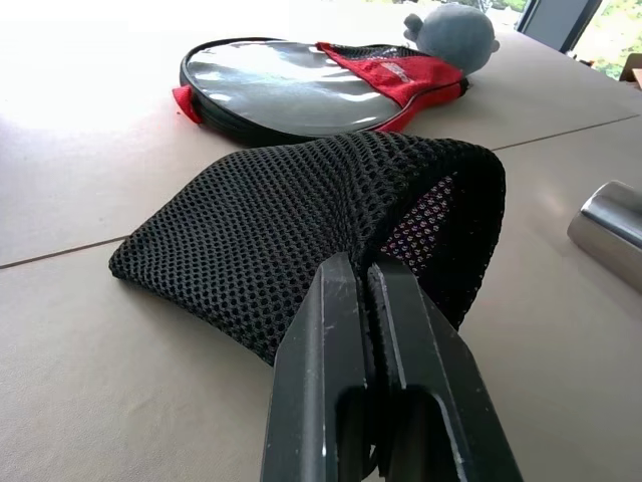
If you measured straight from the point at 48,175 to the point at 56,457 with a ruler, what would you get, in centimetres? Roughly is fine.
About 15cm, straight-line.
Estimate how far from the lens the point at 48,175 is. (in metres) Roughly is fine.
Approximately 0.21m.
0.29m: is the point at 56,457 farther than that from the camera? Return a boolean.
False
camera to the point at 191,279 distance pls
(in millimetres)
155mm from the camera.
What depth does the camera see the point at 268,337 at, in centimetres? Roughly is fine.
That's 13cm.
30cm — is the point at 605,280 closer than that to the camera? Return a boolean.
True
